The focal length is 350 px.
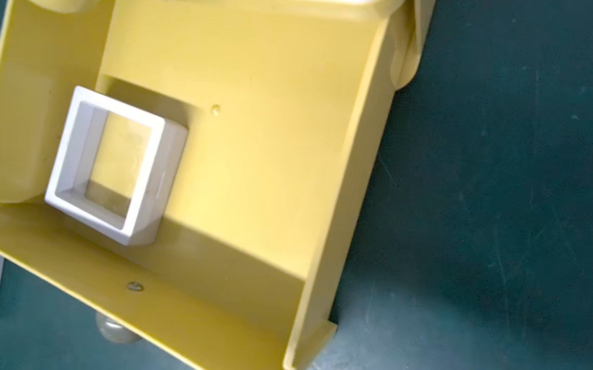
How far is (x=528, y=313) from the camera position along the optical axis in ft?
0.495

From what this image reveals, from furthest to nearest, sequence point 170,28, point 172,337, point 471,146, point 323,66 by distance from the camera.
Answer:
1. point 170,28
2. point 323,66
3. point 471,146
4. point 172,337

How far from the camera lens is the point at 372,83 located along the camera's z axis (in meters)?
0.127

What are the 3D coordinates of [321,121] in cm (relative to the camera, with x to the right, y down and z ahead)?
(1.4, -3.0, 18.9)

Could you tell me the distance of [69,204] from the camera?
0.662 ft

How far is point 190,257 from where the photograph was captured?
0.662 ft

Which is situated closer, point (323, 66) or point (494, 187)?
point (494, 187)

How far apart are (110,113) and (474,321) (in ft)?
0.757

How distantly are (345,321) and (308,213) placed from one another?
0.055 metres

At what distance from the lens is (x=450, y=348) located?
0.158 metres

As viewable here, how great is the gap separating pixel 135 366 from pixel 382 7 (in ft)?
0.737

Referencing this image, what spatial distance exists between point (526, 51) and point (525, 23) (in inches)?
0.48

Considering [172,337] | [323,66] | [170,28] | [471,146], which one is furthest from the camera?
[170,28]

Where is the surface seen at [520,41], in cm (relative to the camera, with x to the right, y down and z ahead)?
(10.4, -6.2, 16.9)

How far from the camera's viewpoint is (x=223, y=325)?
0.571 feet

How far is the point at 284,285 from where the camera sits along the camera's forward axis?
0.601 ft

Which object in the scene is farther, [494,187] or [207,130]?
[207,130]

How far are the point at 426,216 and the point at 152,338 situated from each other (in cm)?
13.4

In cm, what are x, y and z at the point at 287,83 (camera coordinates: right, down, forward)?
(-0.4, -5.1, 19.7)

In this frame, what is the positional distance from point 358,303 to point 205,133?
123 mm

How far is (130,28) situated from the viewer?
9.03 inches

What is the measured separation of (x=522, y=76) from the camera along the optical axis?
0.167 m

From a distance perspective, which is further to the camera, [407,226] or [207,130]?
[207,130]
